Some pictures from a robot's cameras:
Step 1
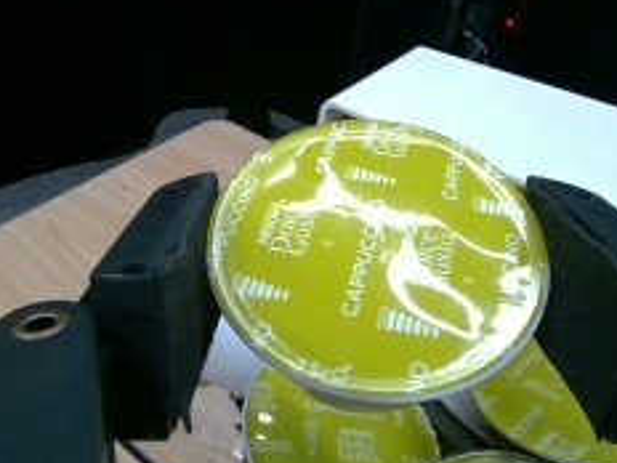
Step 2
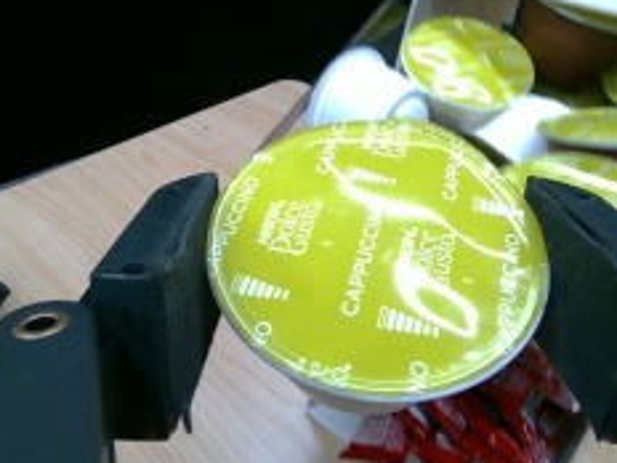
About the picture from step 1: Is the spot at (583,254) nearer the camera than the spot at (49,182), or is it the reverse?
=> spot at (583,254)
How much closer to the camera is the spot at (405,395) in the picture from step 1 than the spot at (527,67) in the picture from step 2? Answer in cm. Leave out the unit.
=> 15.2
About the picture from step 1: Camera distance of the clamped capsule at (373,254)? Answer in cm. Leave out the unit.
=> 7.7
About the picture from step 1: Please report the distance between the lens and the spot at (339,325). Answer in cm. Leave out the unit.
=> 7.2
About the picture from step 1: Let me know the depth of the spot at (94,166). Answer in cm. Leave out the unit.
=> 157.9
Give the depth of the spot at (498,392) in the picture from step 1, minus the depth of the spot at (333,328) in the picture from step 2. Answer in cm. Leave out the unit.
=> 6.3
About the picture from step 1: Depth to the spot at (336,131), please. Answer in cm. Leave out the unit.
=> 8.9
